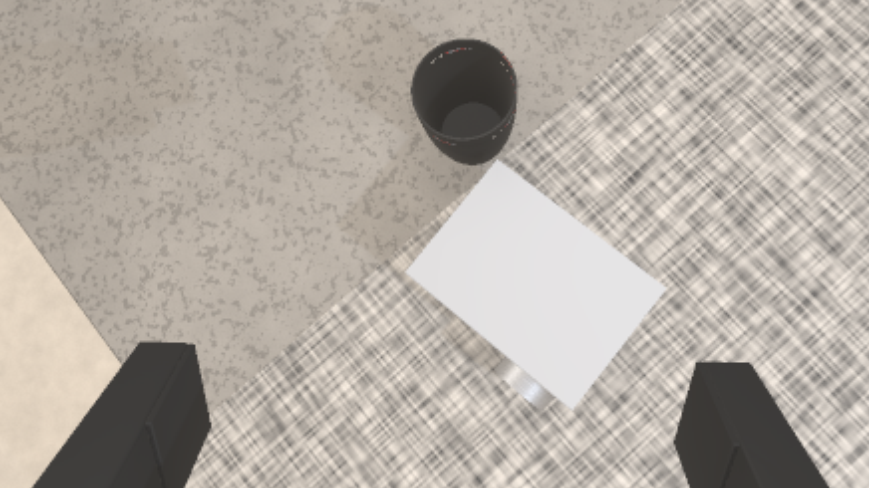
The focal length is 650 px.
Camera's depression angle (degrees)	81
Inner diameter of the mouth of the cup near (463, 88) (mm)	46
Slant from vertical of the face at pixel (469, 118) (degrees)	90
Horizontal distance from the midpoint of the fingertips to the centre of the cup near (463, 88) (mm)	115
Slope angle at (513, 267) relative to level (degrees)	0
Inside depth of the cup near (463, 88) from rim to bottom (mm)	70
